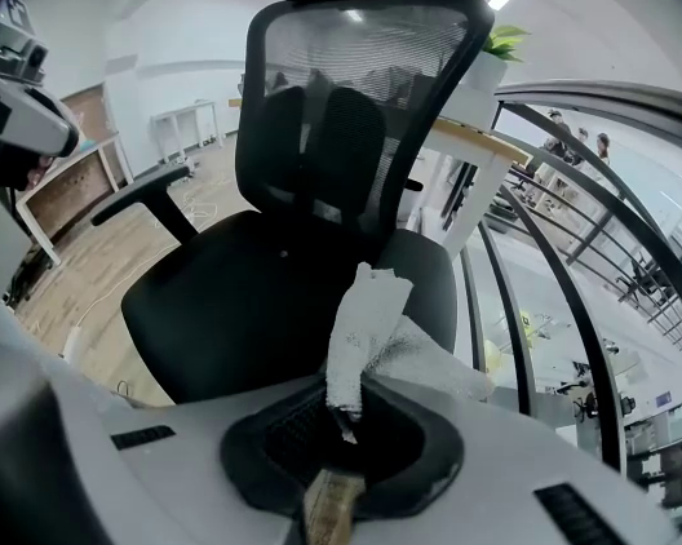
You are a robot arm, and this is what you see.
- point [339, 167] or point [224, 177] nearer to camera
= point [339, 167]
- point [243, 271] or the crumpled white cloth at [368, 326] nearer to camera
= crumpled white cloth at [368, 326]
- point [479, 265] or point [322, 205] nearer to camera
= point [322, 205]
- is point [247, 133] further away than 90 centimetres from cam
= Nope
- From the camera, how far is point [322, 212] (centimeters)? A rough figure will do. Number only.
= 43
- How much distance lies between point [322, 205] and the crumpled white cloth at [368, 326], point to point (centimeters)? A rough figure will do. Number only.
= 36
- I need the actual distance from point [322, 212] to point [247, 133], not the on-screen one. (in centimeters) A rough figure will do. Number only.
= 27
